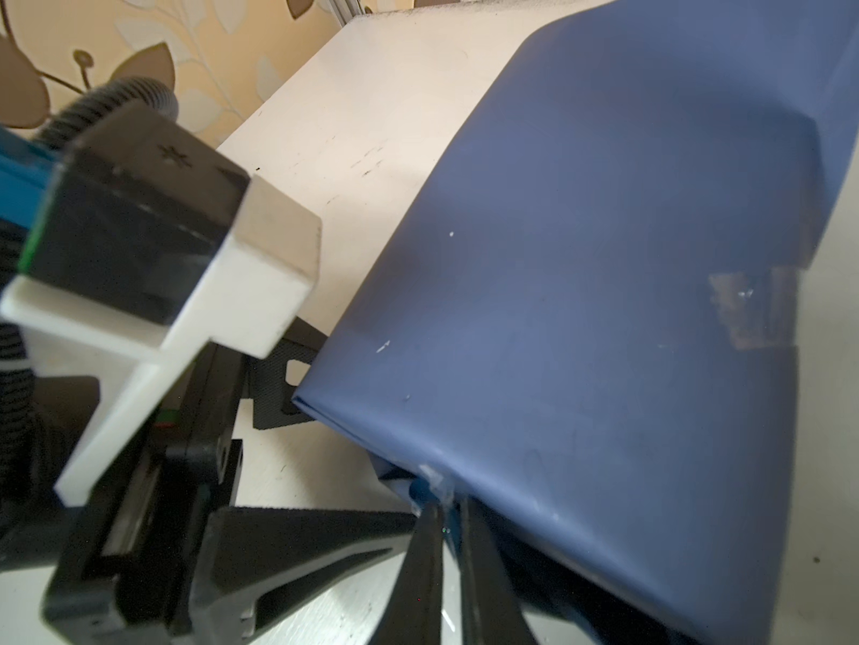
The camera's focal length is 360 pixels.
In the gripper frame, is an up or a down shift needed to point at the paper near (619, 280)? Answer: up
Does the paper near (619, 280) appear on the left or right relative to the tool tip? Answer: right
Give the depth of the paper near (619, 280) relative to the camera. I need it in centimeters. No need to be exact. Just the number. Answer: 11
